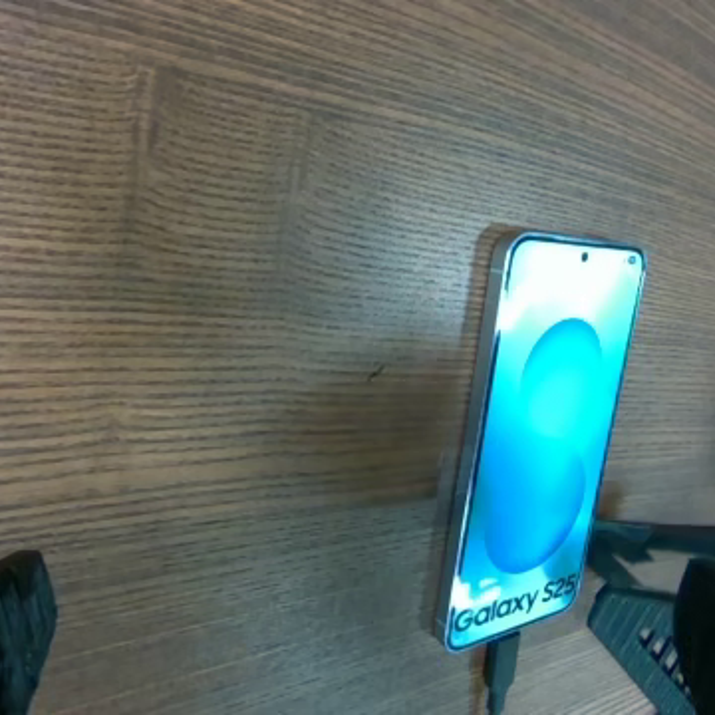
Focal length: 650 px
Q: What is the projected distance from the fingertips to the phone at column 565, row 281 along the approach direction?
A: Something like 126 millimeters.
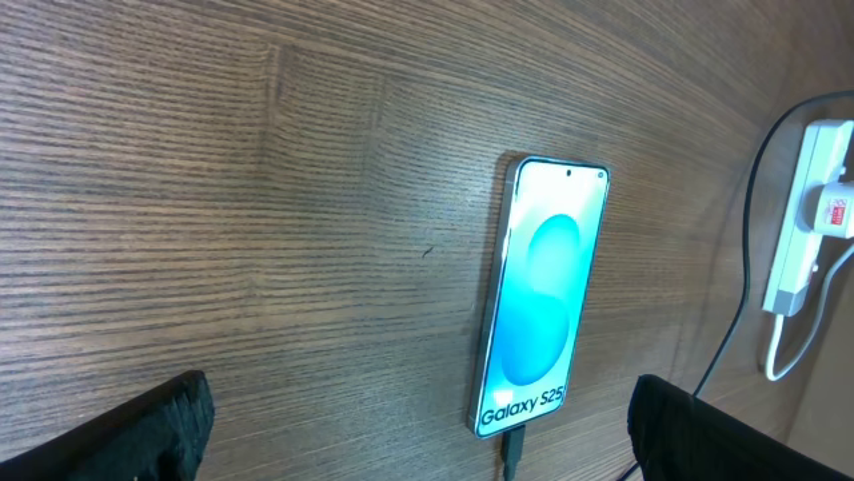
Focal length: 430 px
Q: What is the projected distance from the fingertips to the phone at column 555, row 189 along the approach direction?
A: Something like 126 millimeters.
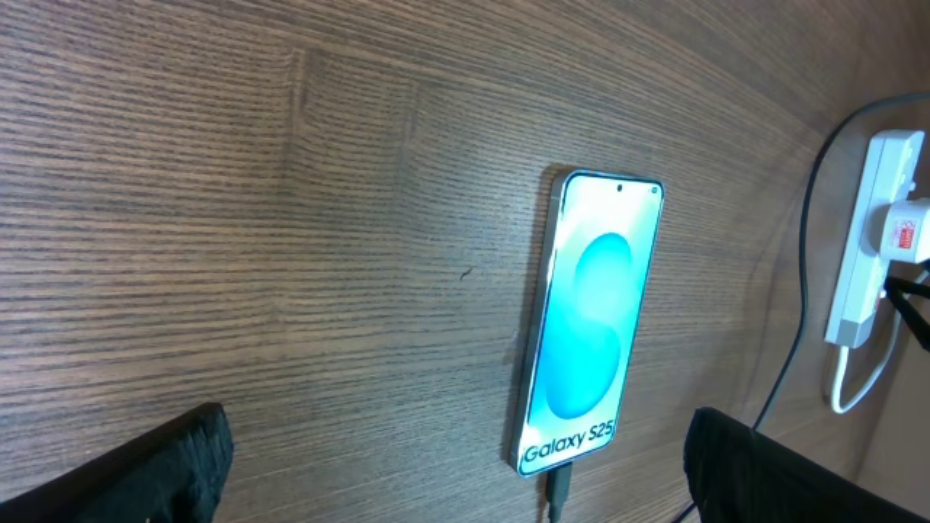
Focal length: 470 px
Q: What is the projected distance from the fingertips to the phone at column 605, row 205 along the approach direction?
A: Something like 126 millimeters.
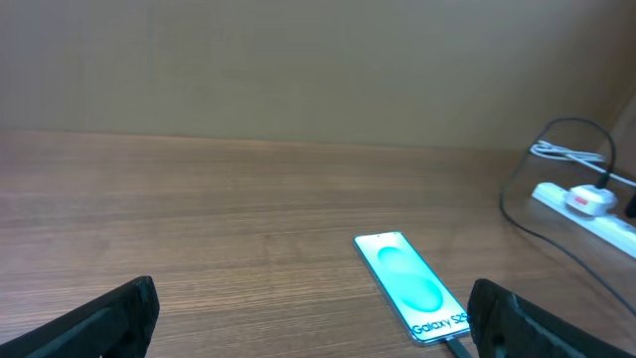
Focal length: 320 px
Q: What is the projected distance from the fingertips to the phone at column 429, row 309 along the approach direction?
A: Something like 156 millimeters.
